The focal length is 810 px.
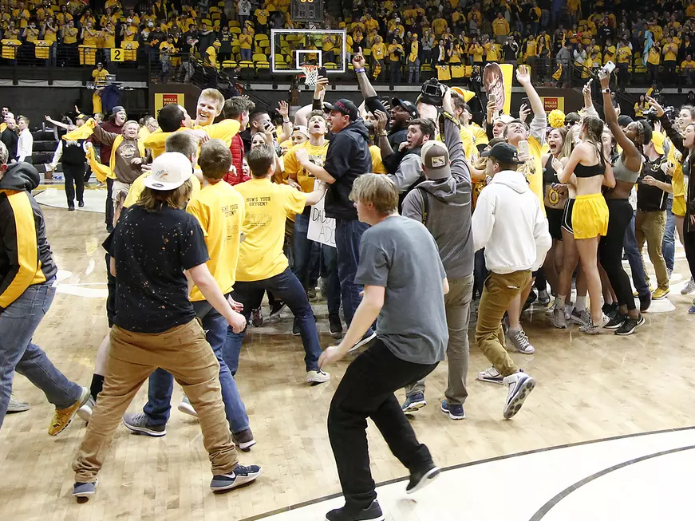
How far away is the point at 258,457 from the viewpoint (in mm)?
4222

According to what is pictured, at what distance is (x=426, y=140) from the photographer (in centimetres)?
499

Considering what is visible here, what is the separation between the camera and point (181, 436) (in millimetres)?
4526

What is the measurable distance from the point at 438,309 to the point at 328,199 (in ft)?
8.02

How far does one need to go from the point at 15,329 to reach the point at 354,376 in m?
1.74

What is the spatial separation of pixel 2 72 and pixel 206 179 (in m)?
19.3

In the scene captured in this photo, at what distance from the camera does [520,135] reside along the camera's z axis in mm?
5747

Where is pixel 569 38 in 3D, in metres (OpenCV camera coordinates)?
(6.55, -6.55, 23.76)

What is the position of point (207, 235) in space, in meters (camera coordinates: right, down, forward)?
(-0.72, -0.13, 4.15)

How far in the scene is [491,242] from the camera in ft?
16.4

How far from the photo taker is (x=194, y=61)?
2059 centimetres

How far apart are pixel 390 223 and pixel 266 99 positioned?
18.9 metres

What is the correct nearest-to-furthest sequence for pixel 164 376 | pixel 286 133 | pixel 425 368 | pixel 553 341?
pixel 425 368 → pixel 164 376 → pixel 553 341 → pixel 286 133

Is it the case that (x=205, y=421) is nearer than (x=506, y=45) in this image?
Yes

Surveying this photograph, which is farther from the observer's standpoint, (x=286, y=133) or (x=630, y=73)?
(x=630, y=73)

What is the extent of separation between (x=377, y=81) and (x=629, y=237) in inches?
625

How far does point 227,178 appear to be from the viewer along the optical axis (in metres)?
5.89

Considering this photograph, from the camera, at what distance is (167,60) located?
2065cm

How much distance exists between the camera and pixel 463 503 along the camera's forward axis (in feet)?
12.0

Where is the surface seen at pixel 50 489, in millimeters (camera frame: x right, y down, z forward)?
(-1409, 1087, 3856)

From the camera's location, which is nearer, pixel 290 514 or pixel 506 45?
pixel 290 514

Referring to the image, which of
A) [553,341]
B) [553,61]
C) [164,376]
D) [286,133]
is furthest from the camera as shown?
[553,61]

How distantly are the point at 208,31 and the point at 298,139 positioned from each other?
53.0 feet
